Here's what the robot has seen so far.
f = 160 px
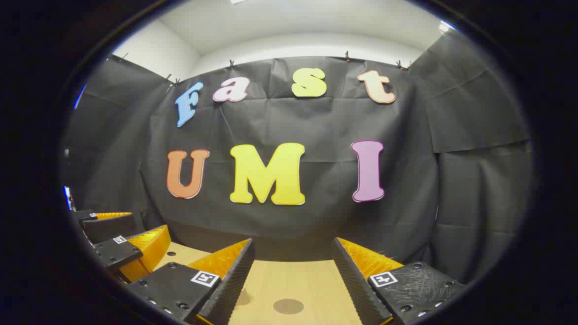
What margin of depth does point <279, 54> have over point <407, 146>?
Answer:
Depth difference is 223 millimeters.
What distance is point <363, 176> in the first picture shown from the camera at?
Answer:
About 633 millimeters from the camera.
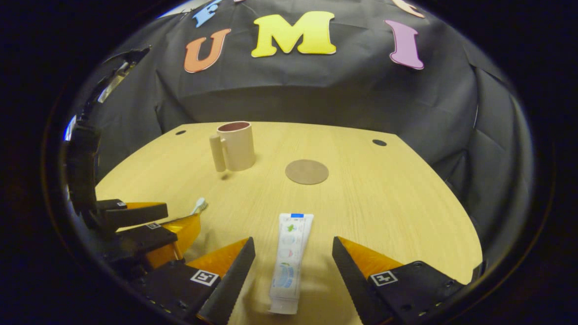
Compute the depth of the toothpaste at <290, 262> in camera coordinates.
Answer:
Depth: 141 millimeters.
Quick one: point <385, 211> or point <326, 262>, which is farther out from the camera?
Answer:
It's point <385, 211>.
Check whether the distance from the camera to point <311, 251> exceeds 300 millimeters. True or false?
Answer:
False.
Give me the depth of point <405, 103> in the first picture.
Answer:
Somewhere near 660 millimeters.
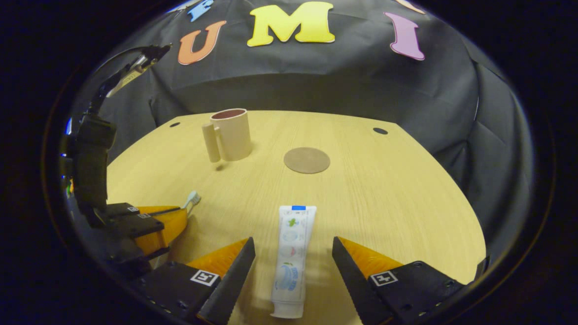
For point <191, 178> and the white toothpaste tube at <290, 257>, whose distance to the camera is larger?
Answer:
Point <191, 178> is the more distant one.
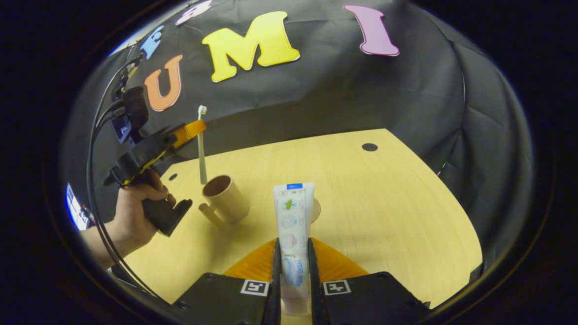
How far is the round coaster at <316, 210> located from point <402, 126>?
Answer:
~536 millimeters
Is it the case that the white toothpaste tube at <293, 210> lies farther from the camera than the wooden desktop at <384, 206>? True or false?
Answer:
False.
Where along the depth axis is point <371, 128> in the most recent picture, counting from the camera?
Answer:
The depth is 542 millimeters.
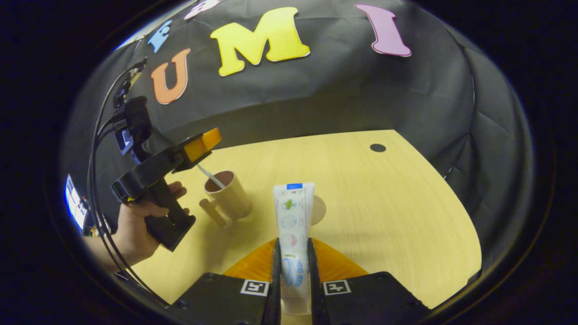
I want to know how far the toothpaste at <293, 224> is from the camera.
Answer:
Somewhere near 117 millimeters.
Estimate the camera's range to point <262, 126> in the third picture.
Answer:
Close to 449 millimeters.
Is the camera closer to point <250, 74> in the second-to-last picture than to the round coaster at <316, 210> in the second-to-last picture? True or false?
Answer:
False.
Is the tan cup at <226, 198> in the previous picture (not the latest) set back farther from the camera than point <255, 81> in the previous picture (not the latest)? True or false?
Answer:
False.
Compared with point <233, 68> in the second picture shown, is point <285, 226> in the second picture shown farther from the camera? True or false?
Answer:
False.
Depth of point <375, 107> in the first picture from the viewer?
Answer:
Roughly 710 millimeters from the viewpoint.
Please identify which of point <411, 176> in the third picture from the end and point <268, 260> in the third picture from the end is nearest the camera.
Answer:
Should be point <268, 260> in the third picture from the end.
